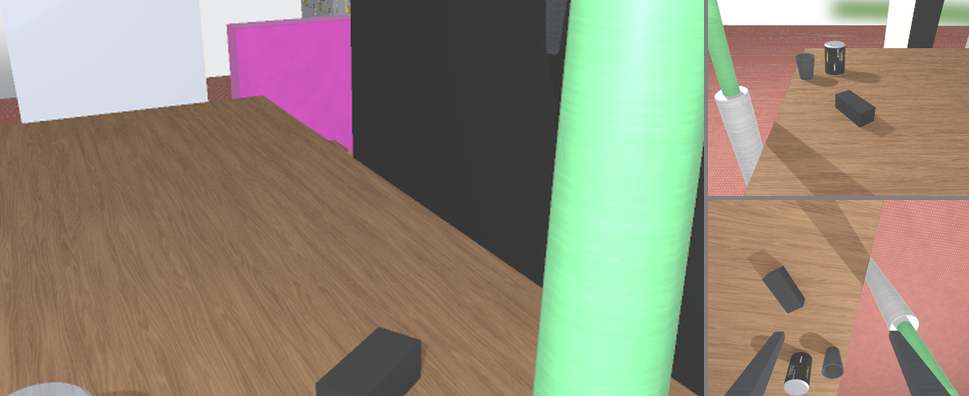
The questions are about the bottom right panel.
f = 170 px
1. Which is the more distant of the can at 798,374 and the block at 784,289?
The can
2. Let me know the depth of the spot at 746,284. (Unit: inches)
17.3 inches
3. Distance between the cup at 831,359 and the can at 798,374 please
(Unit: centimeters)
10.1 centimeters
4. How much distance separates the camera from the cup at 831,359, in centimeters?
50.3 centimeters
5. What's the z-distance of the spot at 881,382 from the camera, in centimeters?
174.6 centimeters
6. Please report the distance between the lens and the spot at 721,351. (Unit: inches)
21.7 inches
